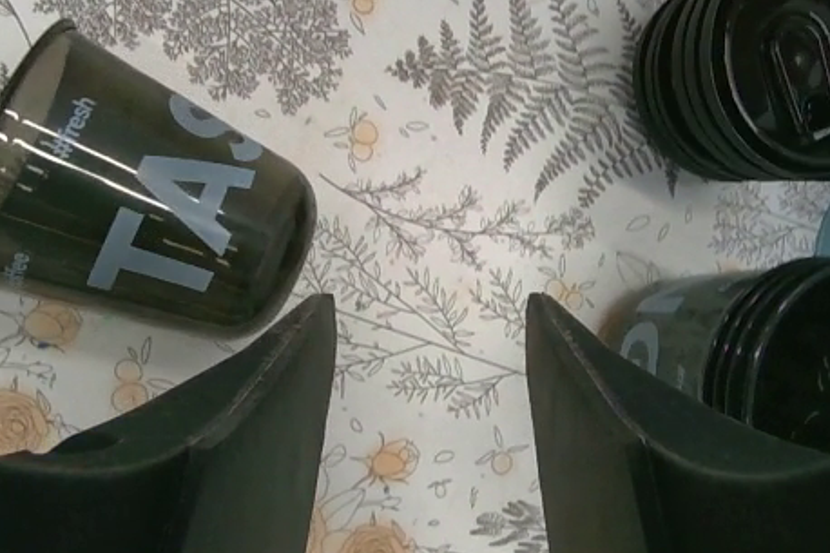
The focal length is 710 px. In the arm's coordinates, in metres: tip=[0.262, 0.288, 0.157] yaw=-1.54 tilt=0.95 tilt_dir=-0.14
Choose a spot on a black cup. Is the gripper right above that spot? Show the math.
Black cup: at (791, 67)
Going straight down, the gripper lands at: (349, 289)
Gap right in the picture ≈ 0.155 m
Gap up in the picture ≈ 0.082 m
Picture right, in the arm's axes = (cos(yaw), sin(yaw)) = (cos(-1.54), sin(-1.54)) = (0.031, -1.000)
Picture up, in the arm's axes = (-sin(yaw), cos(yaw)) = (1.000, 0.031)
Move = gap right * picture right + gap up * picture up = 0.155 * (0.031, -1.000) + 0.082 * (1.000, 0.031) = (0.087, -0.152) m
Goal = tip + move = (0.262, 0.288) + (0.087, -0.152) = (0.349, 0.136) m
Distance to move = sqrt(0.087^2 + (-0.152)^2) = 0.175 m
Lined up (within 0.02 m)? 0.175 >= 0.02, so no
